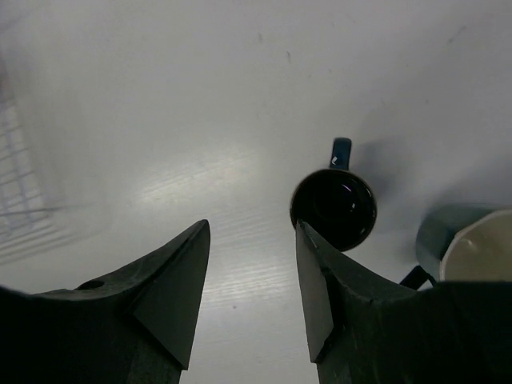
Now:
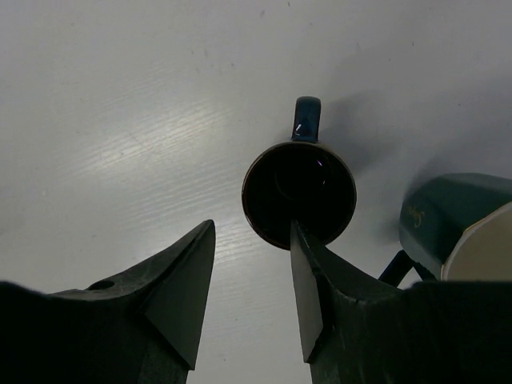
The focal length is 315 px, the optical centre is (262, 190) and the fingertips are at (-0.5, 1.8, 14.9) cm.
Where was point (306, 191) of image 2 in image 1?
[338, 213]
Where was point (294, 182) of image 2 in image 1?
[329, 205]
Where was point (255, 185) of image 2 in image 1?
[297, 206]
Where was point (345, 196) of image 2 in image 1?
[368, 216]
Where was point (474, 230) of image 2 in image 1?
[462, 236]
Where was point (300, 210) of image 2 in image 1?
[333, 227]
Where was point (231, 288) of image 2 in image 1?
[271, 299]
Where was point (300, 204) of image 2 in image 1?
[333, 223]
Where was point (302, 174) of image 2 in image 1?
[336, 199]
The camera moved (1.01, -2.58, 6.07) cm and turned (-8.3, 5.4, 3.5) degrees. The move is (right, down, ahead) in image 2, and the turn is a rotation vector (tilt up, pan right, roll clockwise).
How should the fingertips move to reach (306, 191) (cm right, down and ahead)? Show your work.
Match in image 1: (338, 213)
Lens distortion: small
Without the rotation = (338, 213) rotated by (8.3, -5.4, -3.5) degrees = (307, 164)
Parallax in y = 164 - 191 = -27 px
Pixels from centre = 164 - 190 = -26 px
Depth = (focal length * move down - pixels from centre * move ahead) / parallax = (315 * (-2.58) - (-26) * 6.07) / (-27) = (-812.7 - (-157.82)) / (-27) = -654.88 / (-27) = 24.3 cm
Right of the camera = (x - centre x) * depth / focal length = (306 - 262) * 24.3 / 315 = 3.4 cm
Down from the camera = (y - centre y) * depth / focal length = (191 - 190) * 24.3 / 315 = 0.1 cm
From the fingertips = (right, down, depth) - fingertips = (3.4, 0.1, 24.3) - (-0.5, 1.8, 14.9) = (3.9, -1.7, 9.4) cm
Would closing now pinch that exact spot? no
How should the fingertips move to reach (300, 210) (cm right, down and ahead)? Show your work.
Match in image 1: (333, 227)
Lens distortion: small
Without the rotation = (333, 227) rotated by (8.3, -5.4, -3.5) degrees = (303, 178)
Parallax in y = 178 - 210 = -32 px
Pixels from centre = 178 - 190 = -12 px
Depth = (focal length * move down - pixels from centre * move ahead) / parallax = (315 * (-2.58) - (-12) * 6.07) / (-32) = (-812.7 - (-72.84)) / (-32) = -739.86 / (-32) = 23.1 cm
Right of the camera = (x - centre x) * depth / focal length = (300 - 262) * 23.1 / 315 = 2.8 cm
Down from the camera = (y - centre y) * depth / focal length = (210 - 190) * 23.1 / 315 = 1.5 cm
From the fingertips = (right, down, depth) - fingertips = (2.8, 1.5, 23.1) - (-0.5, 1.8, 14.9) = (3.3, -0.3, 8.2) cm
Would closing now pinch that exact spot? no
